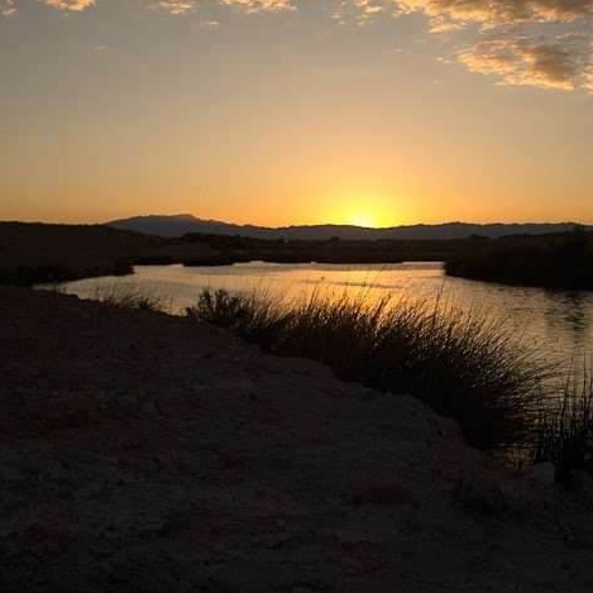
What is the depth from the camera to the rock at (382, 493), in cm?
448.0
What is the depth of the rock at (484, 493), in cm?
442.6
